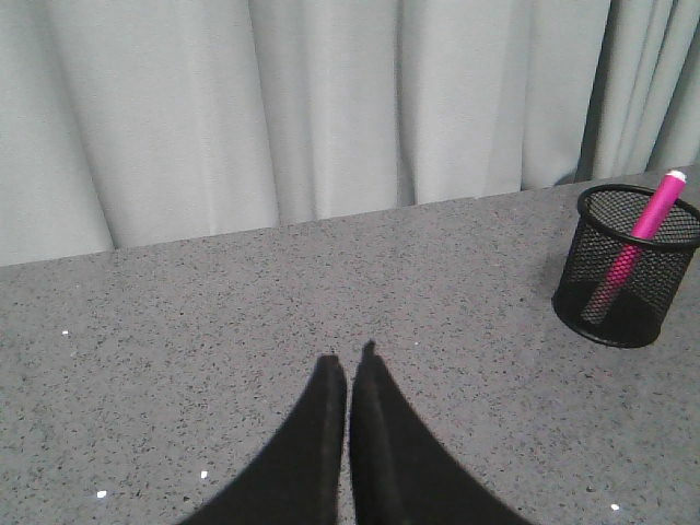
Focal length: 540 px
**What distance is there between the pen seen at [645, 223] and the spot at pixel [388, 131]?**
~10 in

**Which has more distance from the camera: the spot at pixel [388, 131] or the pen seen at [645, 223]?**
the spot at pixel [388, 131]

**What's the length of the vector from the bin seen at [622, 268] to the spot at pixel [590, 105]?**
~13 in

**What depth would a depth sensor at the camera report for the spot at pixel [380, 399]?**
~4 in

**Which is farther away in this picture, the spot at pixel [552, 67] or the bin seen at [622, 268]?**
the spot at pixel [552, 67]

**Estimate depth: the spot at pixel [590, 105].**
~26 in

